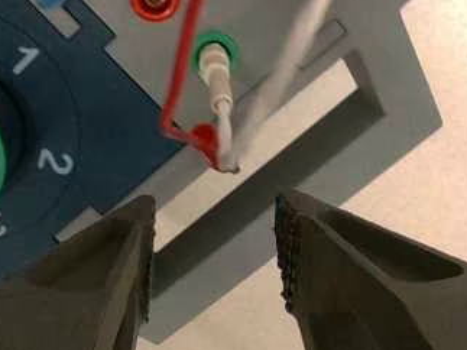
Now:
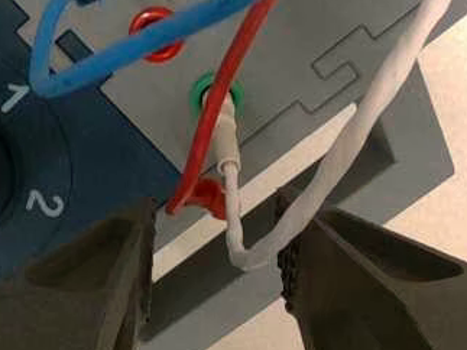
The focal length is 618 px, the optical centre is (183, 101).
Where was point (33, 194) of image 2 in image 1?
[44, 153]
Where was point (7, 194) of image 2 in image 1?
[19, 153]
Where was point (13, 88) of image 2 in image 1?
[24, 51]
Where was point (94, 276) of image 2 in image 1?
on the gripper
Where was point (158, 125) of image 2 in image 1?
[159, 83]
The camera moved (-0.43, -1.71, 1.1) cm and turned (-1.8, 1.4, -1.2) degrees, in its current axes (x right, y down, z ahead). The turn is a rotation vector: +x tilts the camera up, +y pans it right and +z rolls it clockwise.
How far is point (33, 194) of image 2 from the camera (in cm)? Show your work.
Same point in image 1: (44, 153)
Lens distortion: small
With the camera's turn undone = (44, 153) rotated by (1.8, -1.4, 1.2) degrees = (27, 131)
Parallax in y = 131 - 194 = -63 px
Pixels from centre = 131 - 101 = 30 px
Depth = (focal length * move down - pixels from centre * move ahead) / parallax = (618 * (-1.71) - 30 * 1.1) / (-63) = (-1056.78 - 33) / (-63) = -1089.78 / (-63) = 17.3 cm
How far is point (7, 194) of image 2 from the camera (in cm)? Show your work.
Same point in image 1: (19, 153)
Lens distortion: small
With the camera's turn undone = (19, 153) rotated by (1.8, -1.4, 1.2) degrees = (2, 130)
Parallax in y = 130 - 194 = -64 px
Pixels from centre = 130 - 101 = 29 px
Depth = (focal length * move down - pixels from centre * move ahead) / parallax = (618 * (-1.71) - 29 * 1.1) / (-64) = (-1056.78 - 31.9) / (-64) = -1088.68 / (-64) = 17.0 cm
